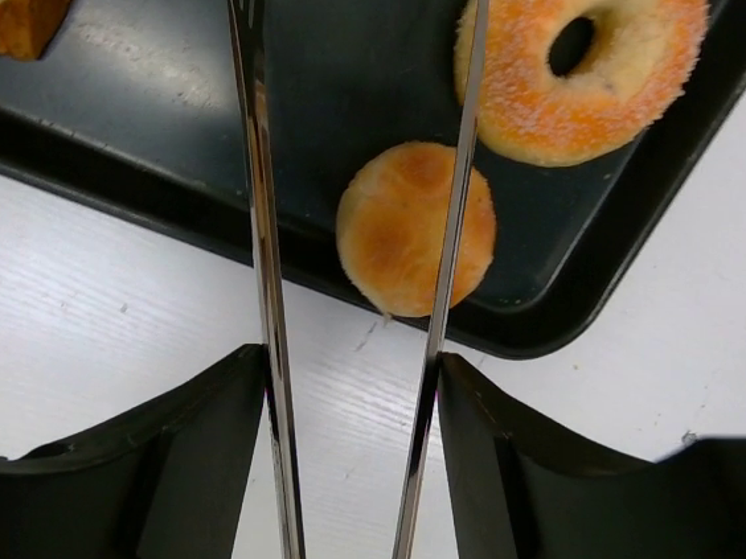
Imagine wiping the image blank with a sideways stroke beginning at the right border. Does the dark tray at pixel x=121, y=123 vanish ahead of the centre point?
no

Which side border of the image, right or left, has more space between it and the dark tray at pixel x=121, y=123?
right

